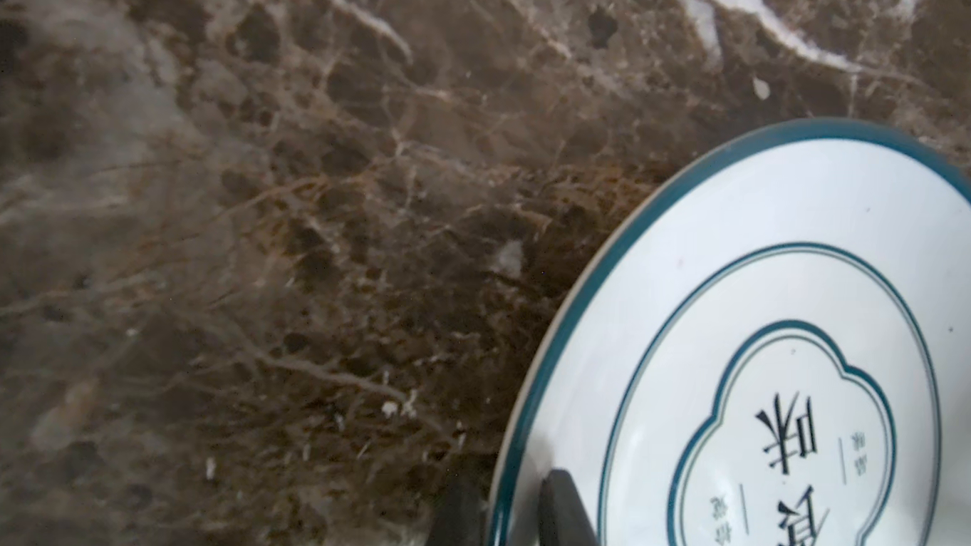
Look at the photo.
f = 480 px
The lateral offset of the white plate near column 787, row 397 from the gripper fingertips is 0.074 m to the right.
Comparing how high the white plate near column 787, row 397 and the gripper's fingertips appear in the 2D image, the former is higher.
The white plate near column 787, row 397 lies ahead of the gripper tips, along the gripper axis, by 0.031 m.
